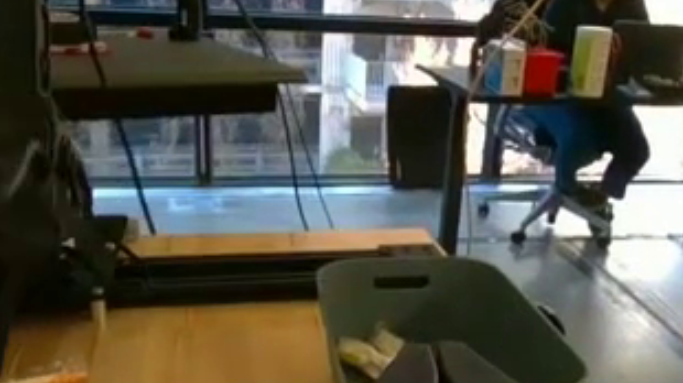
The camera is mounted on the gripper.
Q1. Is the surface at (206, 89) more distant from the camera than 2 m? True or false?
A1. false

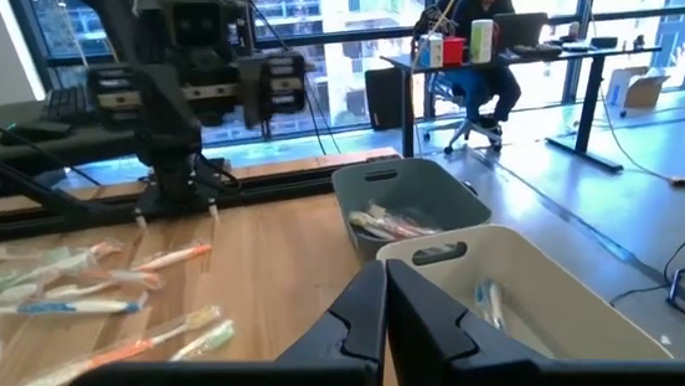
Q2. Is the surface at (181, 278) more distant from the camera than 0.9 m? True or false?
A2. false

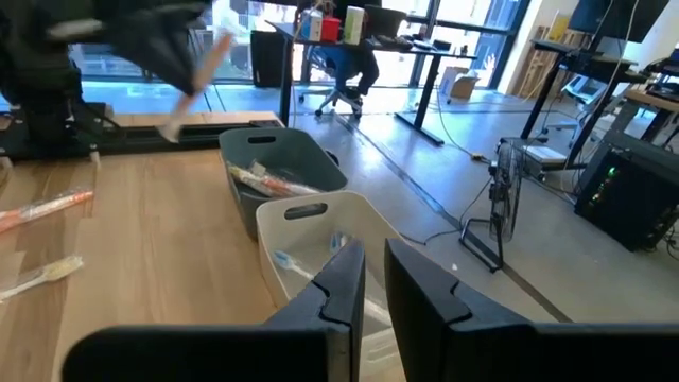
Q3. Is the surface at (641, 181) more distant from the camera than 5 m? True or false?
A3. false

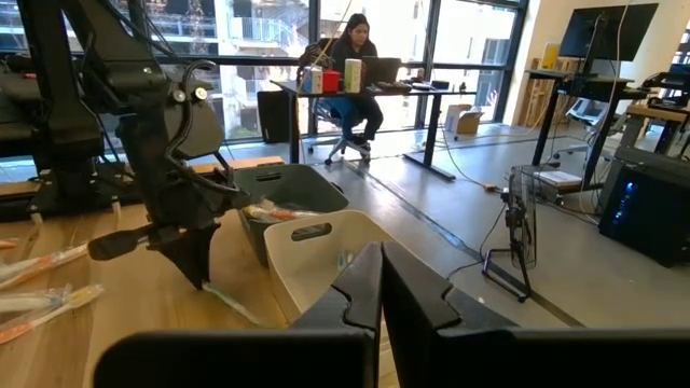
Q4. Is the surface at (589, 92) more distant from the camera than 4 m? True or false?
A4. false

